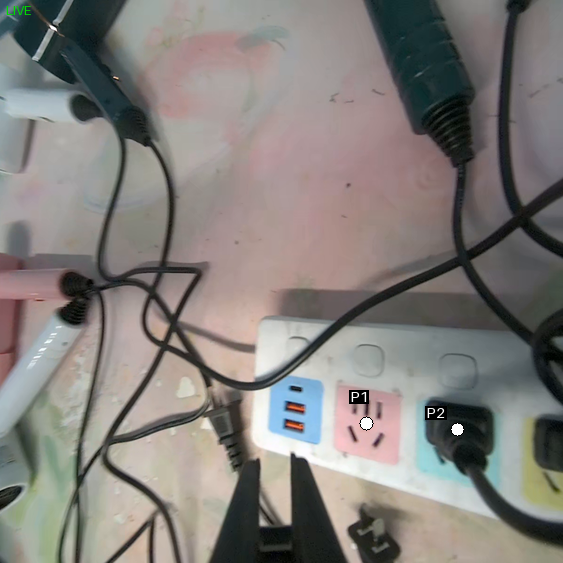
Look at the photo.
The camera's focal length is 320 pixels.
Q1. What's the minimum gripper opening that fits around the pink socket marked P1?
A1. About 3.4 cm.

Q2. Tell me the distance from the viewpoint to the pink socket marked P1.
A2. The pink socket marked P1 sits about 17.1 cm away.

